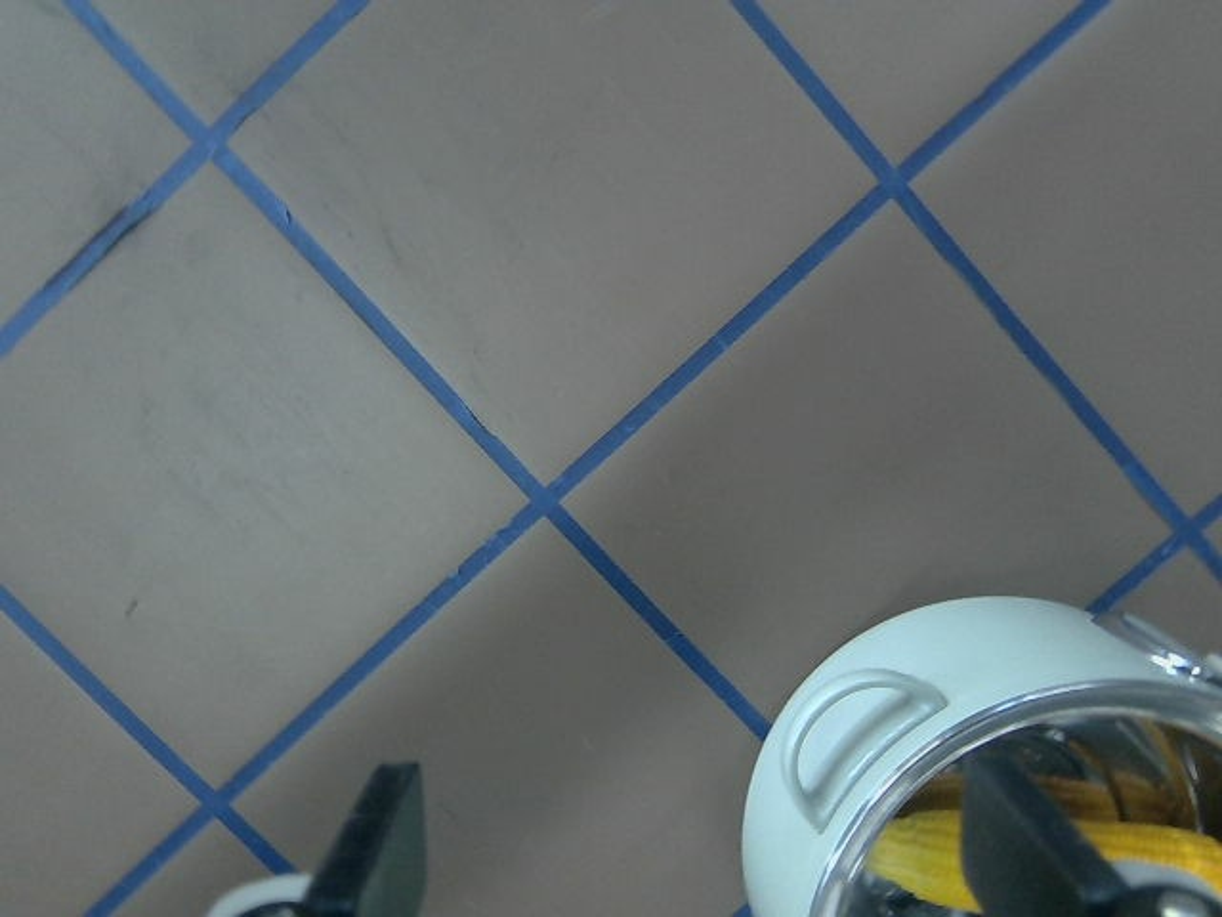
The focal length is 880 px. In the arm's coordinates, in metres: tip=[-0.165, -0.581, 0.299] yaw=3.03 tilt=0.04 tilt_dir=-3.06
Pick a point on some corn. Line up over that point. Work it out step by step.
Corn: at (913, 854)
Spot straight below the gripper: (619, 516)
Error right in the image ≈ 0.131 m
Error up in the image ≈ -0.149 m
Image right, in the arm's axes = (cos(yaw), sin(yaw)) = (cos(3.03), sin(3.03)) = (-0.994, 0.111)
Image up, in the arm's axes = (-sin(yaw), cos(yaw)) = (-0.111, -0.994)
Move = error right * image right + error up * image up = 0.131 * (-0.994, 0.111) + (-0.149) * (-0.111, -0.994) = (-0.114, 0.163) m
Target = tip + move = (-0.165, -0.581) + (-0.114, 0.163) = (-0.279, -0.418) m
Length of the move = sqrt((-0.114)^2 + 0.163^2) = 0.199 m
Lined up before the move (within 0.02 m)? 0.199 >= 0.02, so no
